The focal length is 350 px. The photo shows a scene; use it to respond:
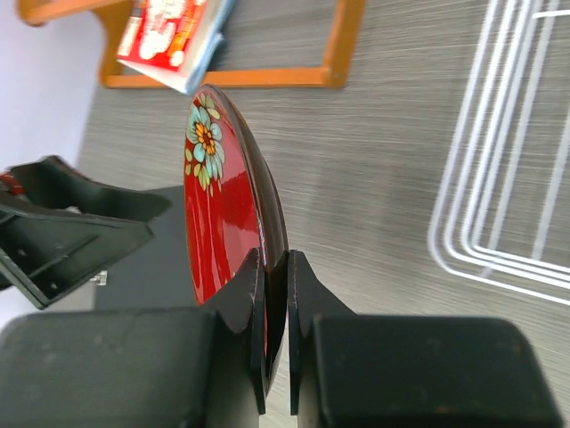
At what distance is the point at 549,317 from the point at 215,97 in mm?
289

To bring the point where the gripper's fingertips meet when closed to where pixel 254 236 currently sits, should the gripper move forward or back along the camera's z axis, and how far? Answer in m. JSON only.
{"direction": "forward", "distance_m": 0.020}

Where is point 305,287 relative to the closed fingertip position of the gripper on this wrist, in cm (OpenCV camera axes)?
(0.8, 0.3, -5.3)

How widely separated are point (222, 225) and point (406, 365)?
0.19m

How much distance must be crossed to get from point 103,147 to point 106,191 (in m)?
0.39

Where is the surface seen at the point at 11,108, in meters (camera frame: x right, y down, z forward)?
(-0.496, -0.189, 0.622)

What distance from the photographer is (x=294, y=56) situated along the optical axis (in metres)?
0.43

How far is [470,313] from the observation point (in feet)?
0.96

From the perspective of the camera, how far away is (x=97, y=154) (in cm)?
67.0

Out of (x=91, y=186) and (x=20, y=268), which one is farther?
(x=91, y=186)

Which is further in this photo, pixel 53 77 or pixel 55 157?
pixel 53 77

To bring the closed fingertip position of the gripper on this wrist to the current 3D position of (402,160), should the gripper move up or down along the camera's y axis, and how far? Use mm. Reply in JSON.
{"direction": "up", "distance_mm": 70}

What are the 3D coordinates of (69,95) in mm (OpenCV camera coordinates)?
(-432, -235, 689)

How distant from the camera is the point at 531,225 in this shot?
0.914ft

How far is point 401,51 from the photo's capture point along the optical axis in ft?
1.17

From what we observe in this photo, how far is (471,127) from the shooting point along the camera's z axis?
0.31 metres

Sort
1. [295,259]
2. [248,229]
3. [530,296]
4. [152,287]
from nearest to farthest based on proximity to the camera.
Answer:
[295,259] < [248,229] < [530,296] < [152,287]

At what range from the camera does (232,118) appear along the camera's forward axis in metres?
0.14

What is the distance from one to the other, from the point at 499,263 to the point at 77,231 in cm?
32.4

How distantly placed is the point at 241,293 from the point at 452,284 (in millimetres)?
268

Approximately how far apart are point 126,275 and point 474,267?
1.640 ft

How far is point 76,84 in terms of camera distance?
2.272ft

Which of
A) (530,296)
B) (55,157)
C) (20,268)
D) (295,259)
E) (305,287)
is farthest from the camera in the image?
(55,157)

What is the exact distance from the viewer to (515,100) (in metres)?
0.30

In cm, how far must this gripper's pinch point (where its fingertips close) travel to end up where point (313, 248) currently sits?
23.8

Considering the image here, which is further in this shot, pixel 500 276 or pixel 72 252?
pixel 500 276

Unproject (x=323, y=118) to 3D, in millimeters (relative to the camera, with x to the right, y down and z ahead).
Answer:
(43, -109, 399)
